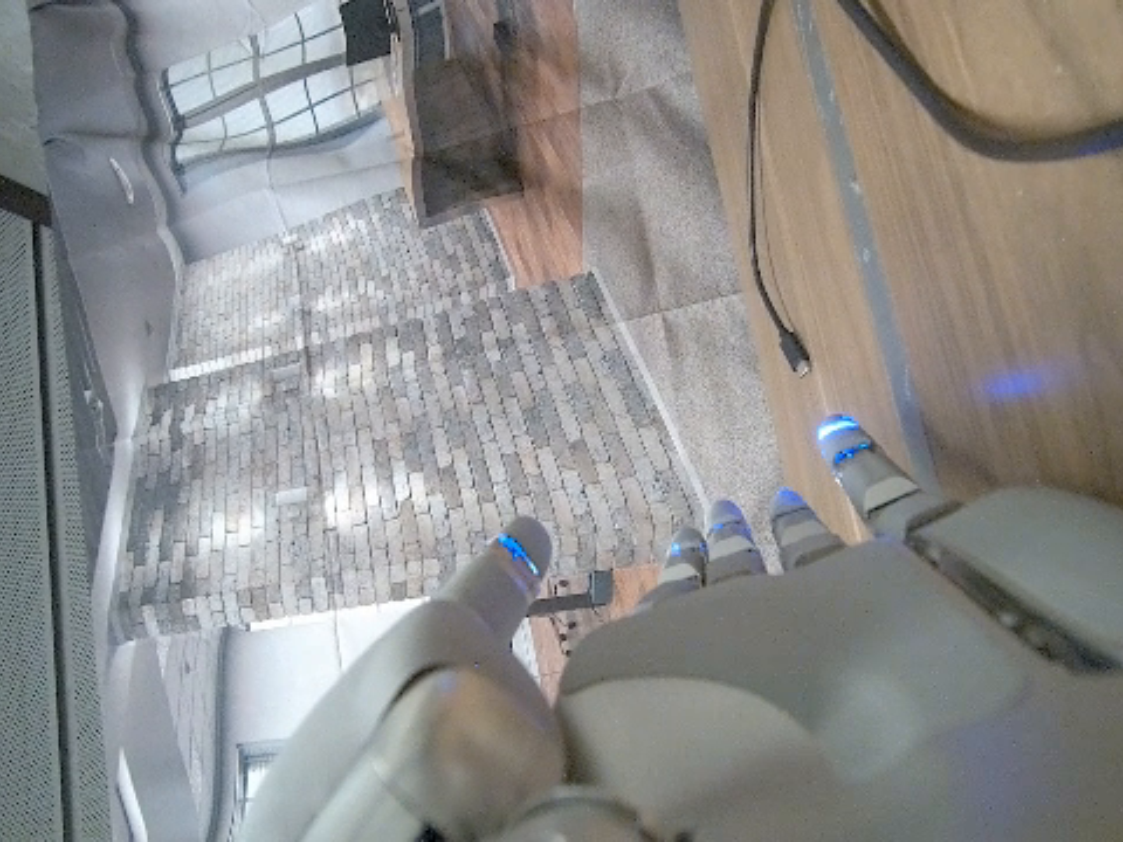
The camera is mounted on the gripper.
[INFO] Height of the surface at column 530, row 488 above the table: 9.4 in
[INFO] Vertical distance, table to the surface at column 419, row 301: 12.8 in
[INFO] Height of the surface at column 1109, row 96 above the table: 0.0 in
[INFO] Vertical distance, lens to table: 3.2 in
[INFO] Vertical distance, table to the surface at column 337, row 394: 17.4 in
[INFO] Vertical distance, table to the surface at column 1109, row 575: 1.5 in
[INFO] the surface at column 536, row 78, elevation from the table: 6.0 in
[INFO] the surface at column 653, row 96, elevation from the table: 1.5 in
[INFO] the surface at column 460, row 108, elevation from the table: 9.5 in
